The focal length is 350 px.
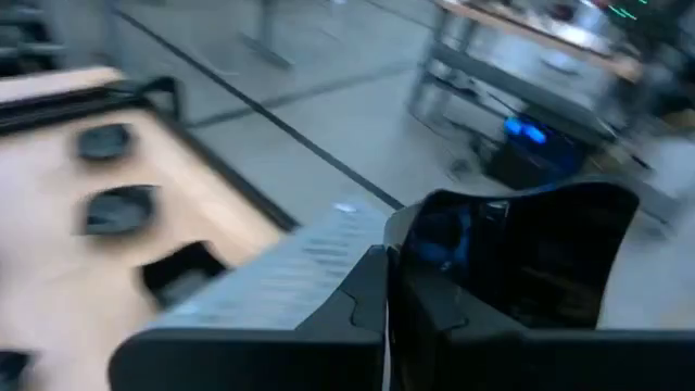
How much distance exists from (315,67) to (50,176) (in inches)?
109.06

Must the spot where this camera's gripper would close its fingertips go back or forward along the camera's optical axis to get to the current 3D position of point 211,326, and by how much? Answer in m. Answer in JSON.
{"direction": "forward", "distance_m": 0.134}

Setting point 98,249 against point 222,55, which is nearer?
point 98,249

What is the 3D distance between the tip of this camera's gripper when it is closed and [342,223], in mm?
234

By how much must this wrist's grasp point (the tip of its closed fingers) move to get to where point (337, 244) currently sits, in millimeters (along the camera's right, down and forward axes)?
(-21, 25, 212)

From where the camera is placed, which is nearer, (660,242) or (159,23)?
(660,242)

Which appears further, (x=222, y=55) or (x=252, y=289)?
(x=222, y=55)

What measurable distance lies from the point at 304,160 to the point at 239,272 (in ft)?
5.899

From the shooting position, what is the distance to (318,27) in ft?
12.594

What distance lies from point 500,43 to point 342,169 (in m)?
1.954

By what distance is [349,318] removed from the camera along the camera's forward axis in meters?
0.061

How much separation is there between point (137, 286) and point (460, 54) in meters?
2.492

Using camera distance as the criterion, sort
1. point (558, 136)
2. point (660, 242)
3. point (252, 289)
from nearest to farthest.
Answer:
point (252, 289) < point (558, 136) < point (660, 242)

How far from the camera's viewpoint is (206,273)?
0.417 metres

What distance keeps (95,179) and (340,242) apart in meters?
0.420

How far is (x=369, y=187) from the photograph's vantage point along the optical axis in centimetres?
199.0

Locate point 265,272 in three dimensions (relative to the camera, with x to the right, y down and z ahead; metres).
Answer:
(-0.068, 0.061, 0.286)

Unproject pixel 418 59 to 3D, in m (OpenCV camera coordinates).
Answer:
(0.742, -1.475, 3.741)

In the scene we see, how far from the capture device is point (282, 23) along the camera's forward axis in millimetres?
3675

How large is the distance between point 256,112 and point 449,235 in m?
2.380

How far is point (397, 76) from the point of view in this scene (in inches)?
129.54

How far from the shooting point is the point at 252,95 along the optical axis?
248.3cm

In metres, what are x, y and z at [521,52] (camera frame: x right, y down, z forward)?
(1.273, -1.067, 2.571)

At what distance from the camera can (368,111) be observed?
2661mm

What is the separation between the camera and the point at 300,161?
2031mm

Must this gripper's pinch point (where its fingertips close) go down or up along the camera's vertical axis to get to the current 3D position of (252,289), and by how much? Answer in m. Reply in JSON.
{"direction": "down", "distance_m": 0.053}

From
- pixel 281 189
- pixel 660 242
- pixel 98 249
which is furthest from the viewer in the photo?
pixel 660 242
